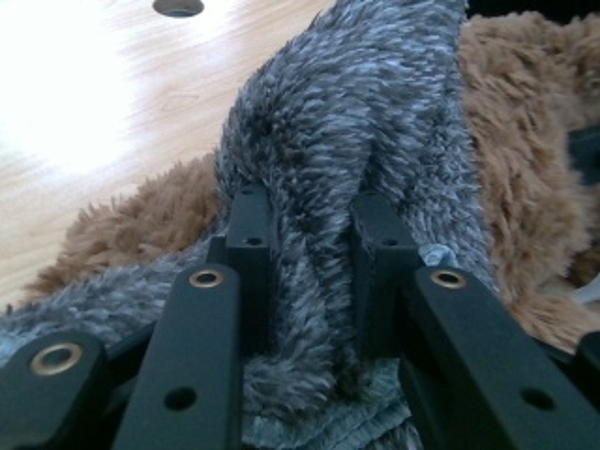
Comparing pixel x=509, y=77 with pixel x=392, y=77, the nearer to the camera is pixel x=392, y=77.
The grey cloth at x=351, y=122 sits 10.3 cm from the camera.
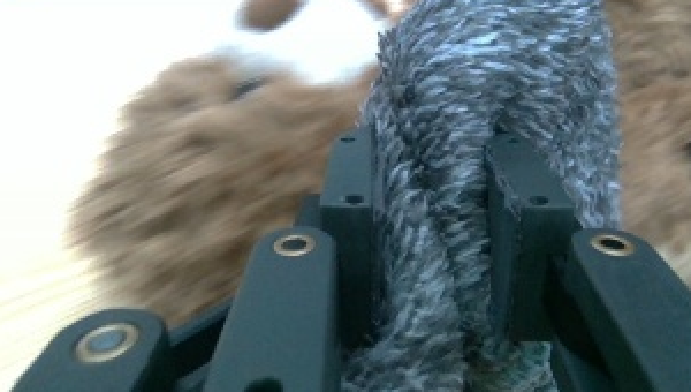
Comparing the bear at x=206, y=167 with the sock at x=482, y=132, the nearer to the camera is the sock.
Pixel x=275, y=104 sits 12.9 cm from the camera.
